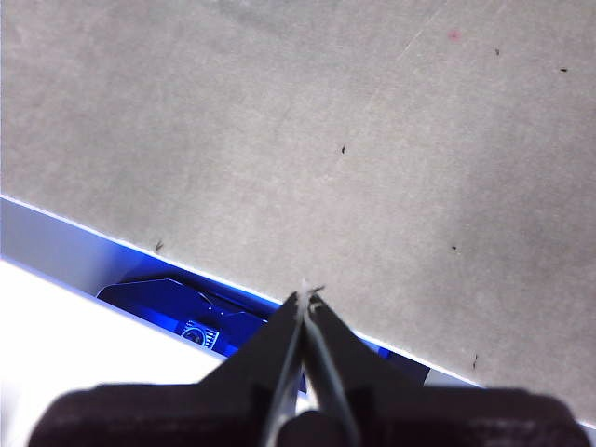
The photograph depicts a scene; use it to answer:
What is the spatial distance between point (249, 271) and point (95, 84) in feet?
0.677

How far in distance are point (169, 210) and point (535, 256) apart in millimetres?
276

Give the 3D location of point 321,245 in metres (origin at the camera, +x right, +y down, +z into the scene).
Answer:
(0.012, 0.018, 0.318)

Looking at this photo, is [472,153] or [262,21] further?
[262,21]

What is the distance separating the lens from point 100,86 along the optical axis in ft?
1.159

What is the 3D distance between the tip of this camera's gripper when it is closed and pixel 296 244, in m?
0.186

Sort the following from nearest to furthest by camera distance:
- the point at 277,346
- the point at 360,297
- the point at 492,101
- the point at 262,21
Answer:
the point at 277,346 → the point at 360,297 → the point at 492,101 → the point at 262,21

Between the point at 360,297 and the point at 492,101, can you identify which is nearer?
the point at 360,297

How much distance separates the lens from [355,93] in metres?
0.339

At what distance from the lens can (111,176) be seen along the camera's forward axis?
0.337 metres

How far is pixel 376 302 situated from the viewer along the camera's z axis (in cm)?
30.8

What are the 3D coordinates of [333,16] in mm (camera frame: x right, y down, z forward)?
(24, -172, 352)

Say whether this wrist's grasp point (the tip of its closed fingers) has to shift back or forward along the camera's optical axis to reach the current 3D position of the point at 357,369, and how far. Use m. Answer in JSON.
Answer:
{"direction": "back", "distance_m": 0.049}

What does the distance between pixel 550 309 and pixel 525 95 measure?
0.164 metres

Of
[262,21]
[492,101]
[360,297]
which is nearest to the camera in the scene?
[360,297]

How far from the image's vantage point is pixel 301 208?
325mm

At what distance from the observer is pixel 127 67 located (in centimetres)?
35.5

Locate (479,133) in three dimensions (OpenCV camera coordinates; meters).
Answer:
(0.134, -0.068, 0.326)

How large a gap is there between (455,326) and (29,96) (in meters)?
0.389

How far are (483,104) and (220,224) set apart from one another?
0.741 feet

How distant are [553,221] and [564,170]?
0.131ft

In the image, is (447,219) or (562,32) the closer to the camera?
(447,219)

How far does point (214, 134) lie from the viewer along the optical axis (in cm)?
34.0

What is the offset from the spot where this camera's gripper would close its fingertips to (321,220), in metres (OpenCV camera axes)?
(0.013, -0.027, 0.188)

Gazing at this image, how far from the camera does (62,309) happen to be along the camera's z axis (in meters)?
0.328

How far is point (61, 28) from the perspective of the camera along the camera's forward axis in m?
0.366

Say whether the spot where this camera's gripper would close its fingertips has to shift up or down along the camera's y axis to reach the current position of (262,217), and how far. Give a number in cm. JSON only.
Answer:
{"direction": "up", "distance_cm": 2.9}
